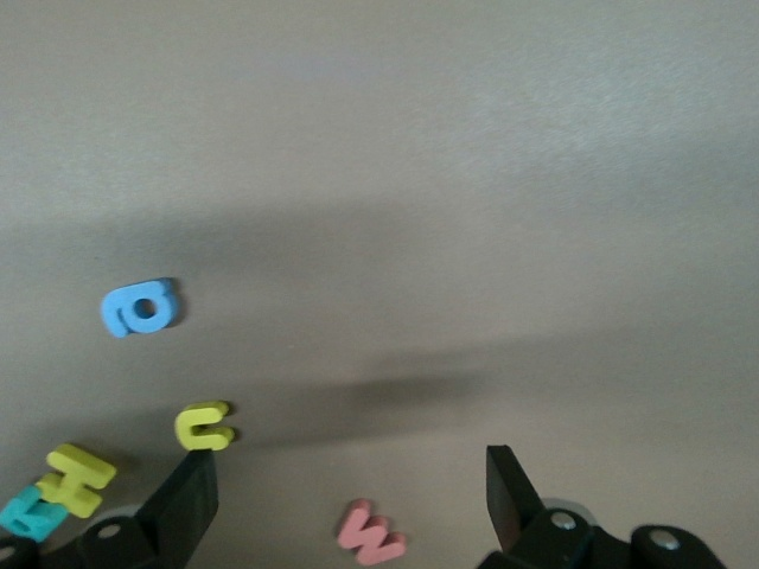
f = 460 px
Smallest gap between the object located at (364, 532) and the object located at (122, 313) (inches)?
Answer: 5
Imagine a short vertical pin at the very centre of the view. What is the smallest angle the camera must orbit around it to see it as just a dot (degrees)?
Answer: 13
